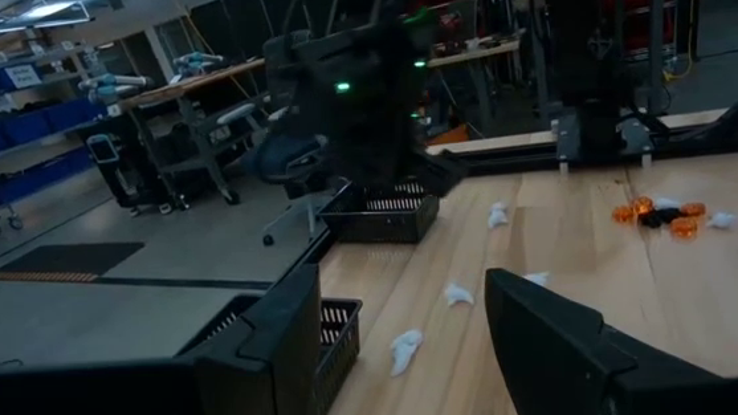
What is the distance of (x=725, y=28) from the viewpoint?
3.91 meters

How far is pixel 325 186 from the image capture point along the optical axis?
9.641 feet

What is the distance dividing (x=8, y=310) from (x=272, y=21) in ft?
11.49

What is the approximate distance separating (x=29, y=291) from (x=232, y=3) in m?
3.39

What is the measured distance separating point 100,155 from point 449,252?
407.8cm

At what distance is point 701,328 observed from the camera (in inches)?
12.59

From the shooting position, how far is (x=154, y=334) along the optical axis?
2.11m

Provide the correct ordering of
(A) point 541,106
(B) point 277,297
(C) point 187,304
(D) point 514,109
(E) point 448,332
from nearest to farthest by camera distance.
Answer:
(B) point 277,297, (E) point 448,332, (C) point 187,304, (A) point 541,106, (D) point 514,109

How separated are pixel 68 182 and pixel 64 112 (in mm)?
839

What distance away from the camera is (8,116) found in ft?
16.44

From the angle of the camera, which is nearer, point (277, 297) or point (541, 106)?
point (277, 297)

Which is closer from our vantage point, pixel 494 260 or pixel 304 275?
pixel 304 275

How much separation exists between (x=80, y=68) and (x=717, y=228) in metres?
6.35

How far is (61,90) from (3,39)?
729 millimetres

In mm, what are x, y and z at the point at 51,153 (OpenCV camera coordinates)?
(-3812, -650, 5279)

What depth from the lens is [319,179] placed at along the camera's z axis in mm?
2883

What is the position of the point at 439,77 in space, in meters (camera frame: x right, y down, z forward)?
(0.456, -0.839, 2.774)

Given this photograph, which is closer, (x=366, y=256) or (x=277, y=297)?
(x=277, y=297)

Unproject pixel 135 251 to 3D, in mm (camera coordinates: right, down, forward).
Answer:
(-1729, 326, 3238)

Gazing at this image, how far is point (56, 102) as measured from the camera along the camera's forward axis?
5271mm

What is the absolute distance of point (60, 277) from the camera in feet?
10.28

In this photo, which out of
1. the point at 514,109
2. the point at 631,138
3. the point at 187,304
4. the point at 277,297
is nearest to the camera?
the point at 277,297

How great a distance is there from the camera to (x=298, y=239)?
265.1 centimetres
